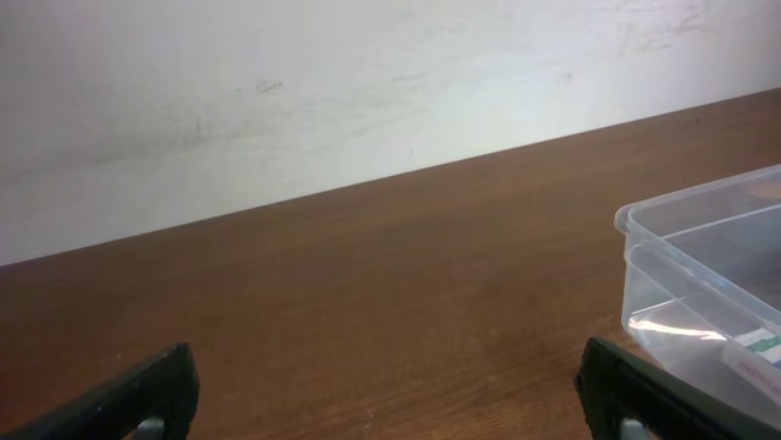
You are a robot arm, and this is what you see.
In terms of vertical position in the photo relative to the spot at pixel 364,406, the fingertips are further up.
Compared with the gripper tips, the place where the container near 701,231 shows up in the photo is higher.
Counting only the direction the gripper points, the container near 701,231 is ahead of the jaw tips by 7.2 inches.
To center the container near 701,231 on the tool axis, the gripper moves 8.9 inches right and 2.4 inches down.
